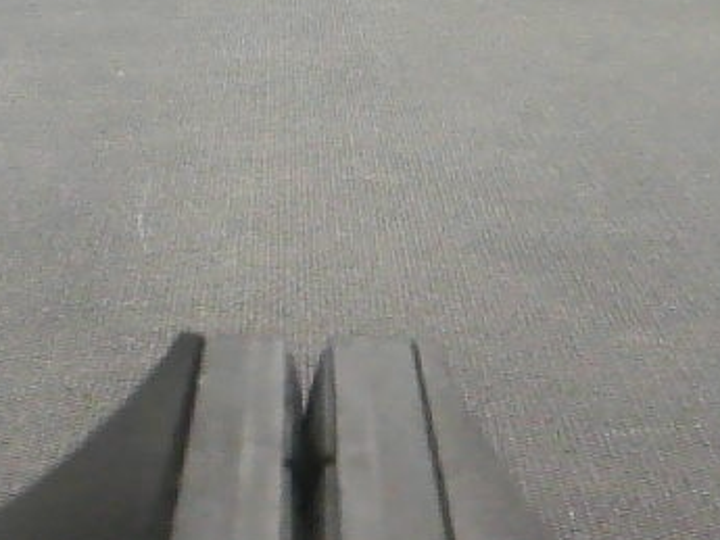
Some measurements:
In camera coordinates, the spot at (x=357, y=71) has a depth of 55 cm.
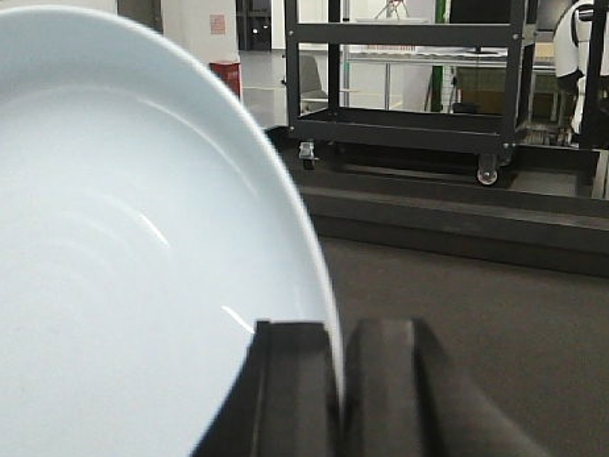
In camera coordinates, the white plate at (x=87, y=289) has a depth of 17 cm.
